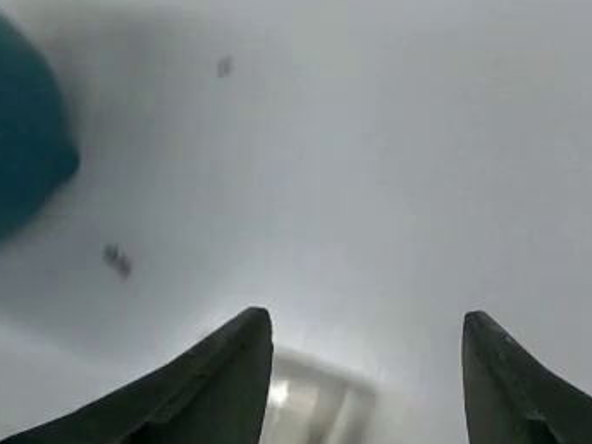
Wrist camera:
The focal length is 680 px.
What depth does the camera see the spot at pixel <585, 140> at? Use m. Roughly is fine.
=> 0.43 m
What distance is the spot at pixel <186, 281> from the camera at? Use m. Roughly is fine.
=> 0.50 m
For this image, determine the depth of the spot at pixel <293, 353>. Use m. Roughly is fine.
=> 0.46 m
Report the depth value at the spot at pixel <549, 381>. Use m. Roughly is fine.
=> 0.10 m
